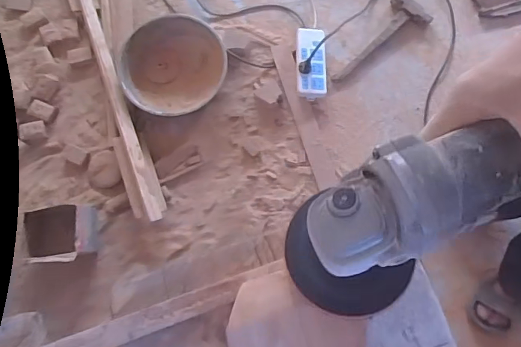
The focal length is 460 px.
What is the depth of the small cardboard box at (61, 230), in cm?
106.8
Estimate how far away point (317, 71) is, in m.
1.218
